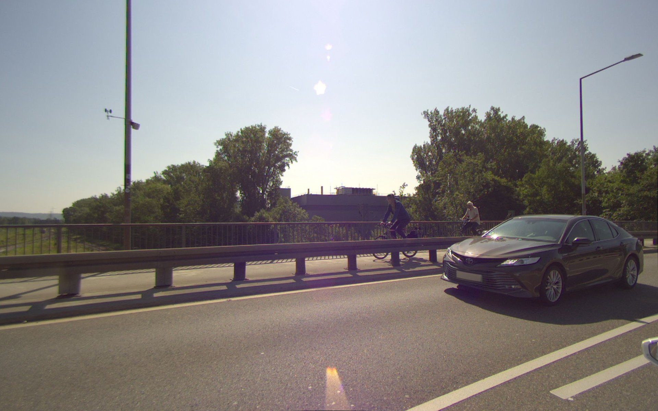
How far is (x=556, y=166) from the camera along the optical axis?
47157mm

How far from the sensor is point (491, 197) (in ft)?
166

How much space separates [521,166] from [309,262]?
2512 inches

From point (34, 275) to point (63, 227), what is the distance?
3011mm

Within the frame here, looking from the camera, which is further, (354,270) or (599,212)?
(599,212)

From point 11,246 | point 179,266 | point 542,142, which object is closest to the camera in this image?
point 179,266

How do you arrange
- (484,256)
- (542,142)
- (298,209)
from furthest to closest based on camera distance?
(542,142), (298,209), (484,256)

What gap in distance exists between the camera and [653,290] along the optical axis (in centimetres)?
664

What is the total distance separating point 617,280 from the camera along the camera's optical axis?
7.48 meters

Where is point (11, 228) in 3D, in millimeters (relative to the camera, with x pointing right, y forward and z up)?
(-6463, 6818, -395)

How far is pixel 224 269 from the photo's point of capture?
26.0 ft

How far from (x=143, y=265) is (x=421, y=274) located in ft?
18.6

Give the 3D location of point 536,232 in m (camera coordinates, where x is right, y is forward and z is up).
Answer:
(4.93, 8.12, -0.56)

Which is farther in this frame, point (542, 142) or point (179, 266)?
point (542, 142)

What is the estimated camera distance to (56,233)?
7259mm

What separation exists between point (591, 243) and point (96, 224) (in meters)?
10.1

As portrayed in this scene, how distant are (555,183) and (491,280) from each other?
53827mm

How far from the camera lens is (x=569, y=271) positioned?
5835 millimetres

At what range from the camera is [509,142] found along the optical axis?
231ft

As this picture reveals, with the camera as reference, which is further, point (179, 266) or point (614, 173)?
point (614, 173)

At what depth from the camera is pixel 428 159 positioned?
252 ft

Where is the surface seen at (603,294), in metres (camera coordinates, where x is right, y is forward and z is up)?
(5.03, 6.24, -1.54)

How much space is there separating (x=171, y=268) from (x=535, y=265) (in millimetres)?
6224
